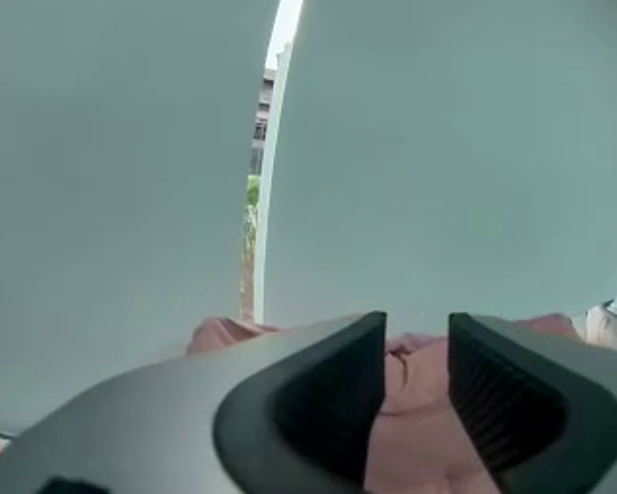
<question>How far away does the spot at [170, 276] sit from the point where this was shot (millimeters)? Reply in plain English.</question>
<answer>Approximately 548 millimeters.</answer>
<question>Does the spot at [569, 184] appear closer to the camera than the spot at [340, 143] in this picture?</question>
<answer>no</answer>
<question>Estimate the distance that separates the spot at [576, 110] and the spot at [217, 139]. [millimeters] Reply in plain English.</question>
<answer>Roughly 1180 millimeters.</answer>
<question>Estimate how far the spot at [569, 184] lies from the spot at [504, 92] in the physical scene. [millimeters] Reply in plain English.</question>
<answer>About 464 millimeters, straight-line.</answer>
